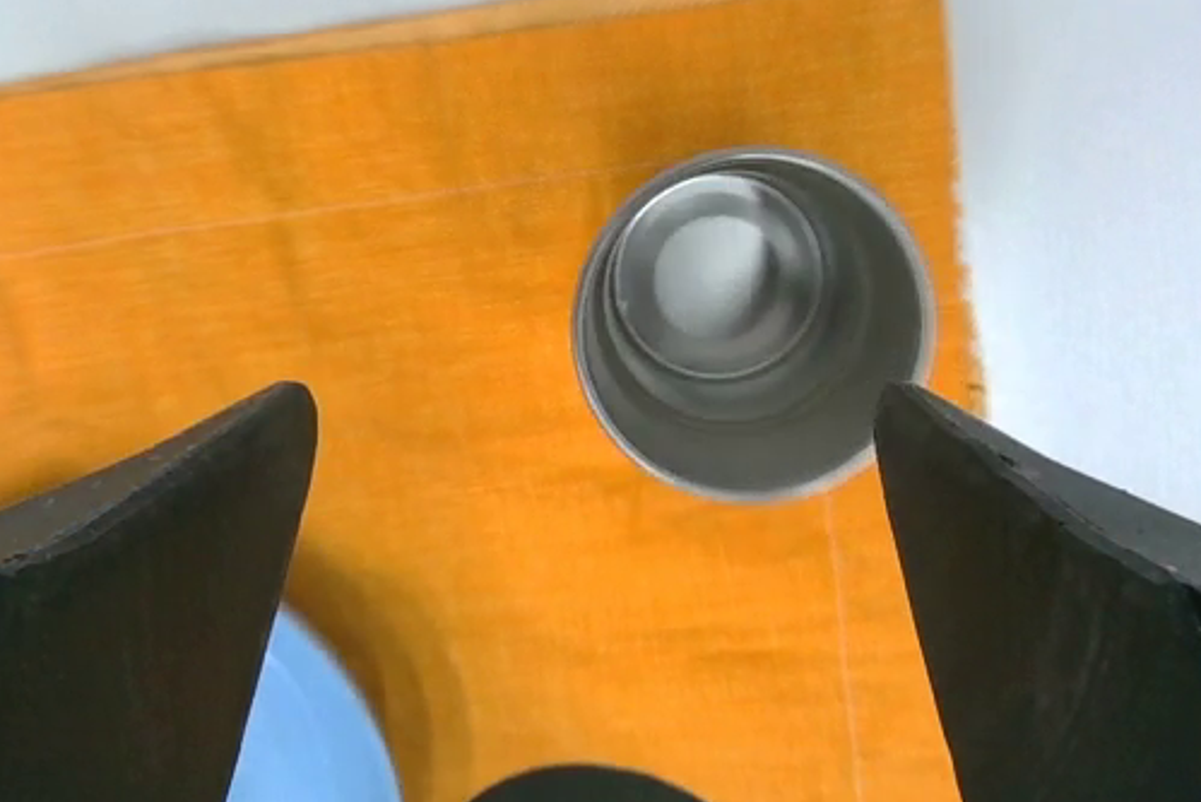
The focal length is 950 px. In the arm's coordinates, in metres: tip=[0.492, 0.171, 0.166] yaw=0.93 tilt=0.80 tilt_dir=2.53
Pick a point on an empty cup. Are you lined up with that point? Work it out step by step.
Empty cup: at (756, 319)
Where the gripper would land if it went straight down: (605, 335)
Gap right in the picture ≈ 0.043 m
Gap up in the picture ≈ -0.003 m
Picture right, in the arm's axes = (cos(yaw), sin(yaw)) = (cos(0.93), sin(0.93)) = (0.598, 0.802)
Picture up, in the arm's axes = (-sin(yaw), cos(yaw)) = (-0.802, 0.598)
Move = gap right × picture right + gap up × picture up = 0.043 × (0.598, 0.802) + (-0.003) × (-0.802, 0.598) = (0.028, 0.033) m
Target = tip + move = (0.492, 0.171) + (0.028, 0.033) = (0.520, 0.204) m
Distance to move = √(0.028² + 0.033²) = 0.043 m
Lined up (within 0.02 m)? 0.043 ≥ 0.02, so no
